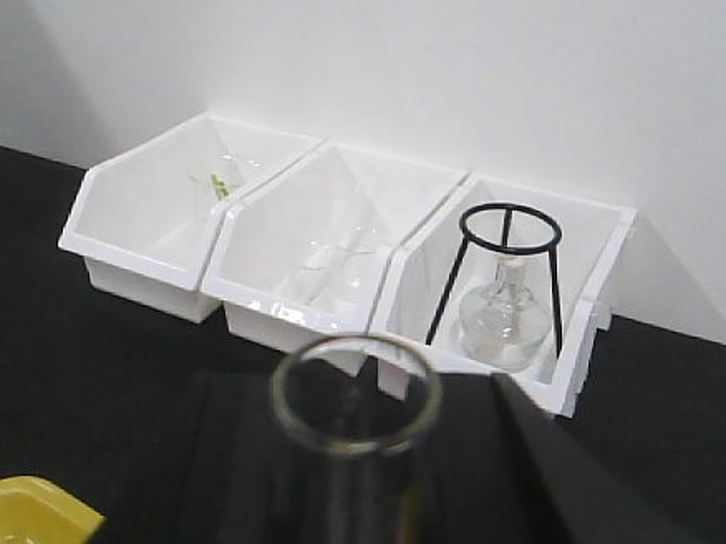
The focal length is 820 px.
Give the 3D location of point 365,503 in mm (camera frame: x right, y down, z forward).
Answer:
(0, 24, 89)

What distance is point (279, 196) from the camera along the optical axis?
769 millimetres

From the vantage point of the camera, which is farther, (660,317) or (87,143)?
(87,143)

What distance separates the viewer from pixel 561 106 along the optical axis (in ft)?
2.418

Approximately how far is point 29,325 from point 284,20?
1.266 feet

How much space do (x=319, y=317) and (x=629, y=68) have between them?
0.338 m

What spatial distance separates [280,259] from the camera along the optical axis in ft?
2.606

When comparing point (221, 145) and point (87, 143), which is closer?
point (221, 145)

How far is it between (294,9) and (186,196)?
0.236 m

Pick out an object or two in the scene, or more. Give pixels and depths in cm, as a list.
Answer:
- upright tube (357, 413): 10.1 cm

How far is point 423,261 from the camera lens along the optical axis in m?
0.686

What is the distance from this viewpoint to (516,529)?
90 mm

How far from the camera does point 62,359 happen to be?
711 millimetres

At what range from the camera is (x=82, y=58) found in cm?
96.3

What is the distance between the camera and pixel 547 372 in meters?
0.702

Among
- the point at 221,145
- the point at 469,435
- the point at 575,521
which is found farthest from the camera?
the point at 221,145

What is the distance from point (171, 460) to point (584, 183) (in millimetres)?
710

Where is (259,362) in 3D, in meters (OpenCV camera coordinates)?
(-0.090, 0.078, 0.716)
